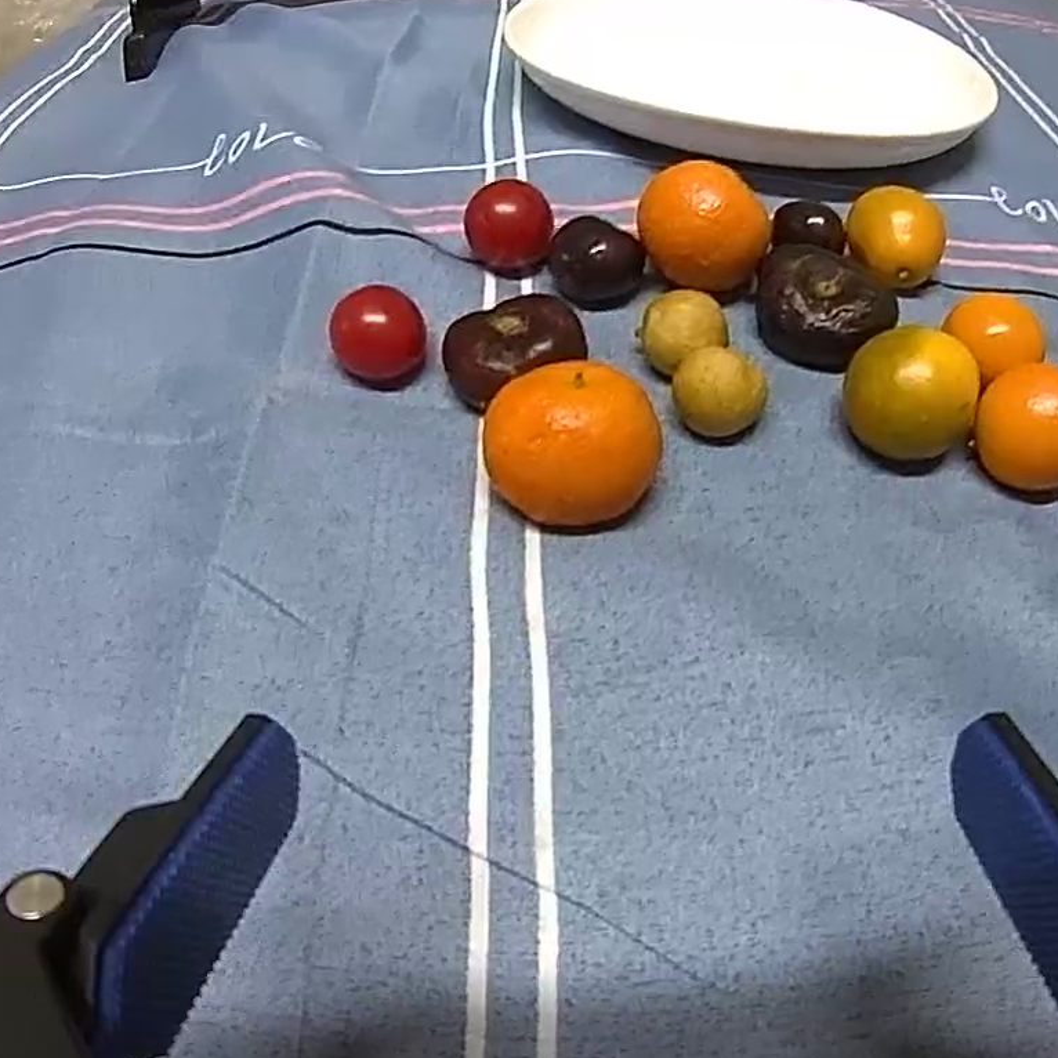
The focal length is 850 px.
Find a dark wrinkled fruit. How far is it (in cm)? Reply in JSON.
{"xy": [495, 344], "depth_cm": 23.5}
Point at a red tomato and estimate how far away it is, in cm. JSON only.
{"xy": [380, 339], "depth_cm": 23.7}
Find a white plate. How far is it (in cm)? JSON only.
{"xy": [702, 64], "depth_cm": 42.5}
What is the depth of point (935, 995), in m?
0.14
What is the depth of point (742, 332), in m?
0.27
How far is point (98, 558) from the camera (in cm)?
19.6
